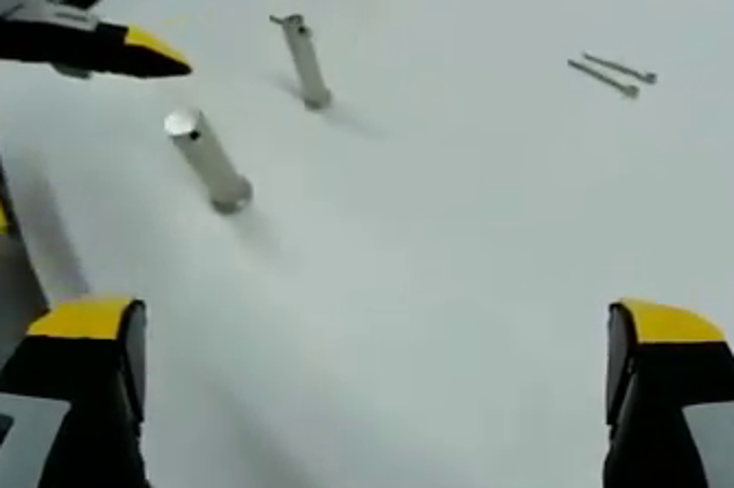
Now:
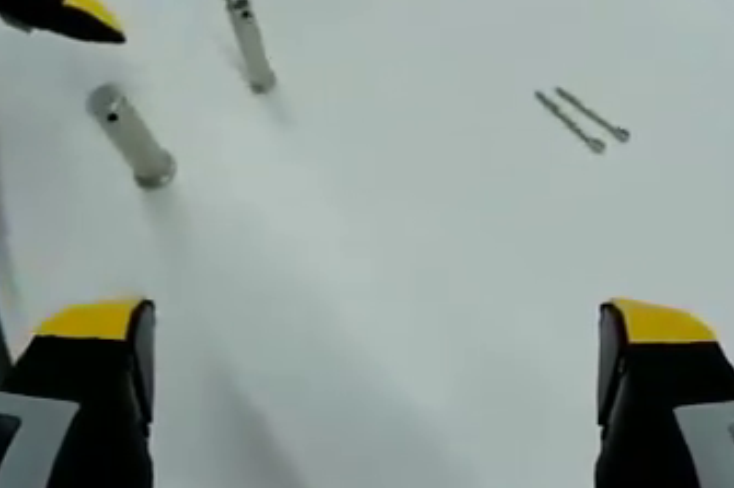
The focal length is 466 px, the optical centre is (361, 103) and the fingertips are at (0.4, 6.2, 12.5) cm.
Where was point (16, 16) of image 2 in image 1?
[72, 64]
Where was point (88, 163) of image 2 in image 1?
[158, 197]
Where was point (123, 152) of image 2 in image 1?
[199, 177]
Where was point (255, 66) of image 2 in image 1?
[310, 84]
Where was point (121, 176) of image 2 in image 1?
[196, 204]
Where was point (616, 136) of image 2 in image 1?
[646, 81]
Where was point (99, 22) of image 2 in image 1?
[163, 57]
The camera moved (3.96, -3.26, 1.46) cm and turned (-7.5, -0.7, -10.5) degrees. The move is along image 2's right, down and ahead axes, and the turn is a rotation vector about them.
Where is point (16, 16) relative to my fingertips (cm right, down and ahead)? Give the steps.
In image 1: (72, 64)
Lens distortion: too large to triangulate
Depth by eye ≈ 22.7 cm
Right of the camera ≈ -21.5 cm
Down from the camera ≈ -5.4 cm
Offset = (right, down, depth) − fingertips = (-21.5, -5.4, 22.7) − (0.4, 6.2, 12.5) = (-21.9, -11.6, 10.2) cm
Between the fingers? no
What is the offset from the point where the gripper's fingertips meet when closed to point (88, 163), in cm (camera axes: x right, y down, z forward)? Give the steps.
In image 1: (158, 197)
Lens distortion: too large to triangulate
Depth by eye ≈ 24.7 cm
Right of the camera ≈ -16.6 cm
Down from the camera ≈ 3.6 cm
Offset = (right, down, depth) − fingertips = (-16.6, 3.6, 24.7) − (0.4, 6.2, 12.5) = (-17.0, -2.6, 12.2) cm
Between the fingers? no
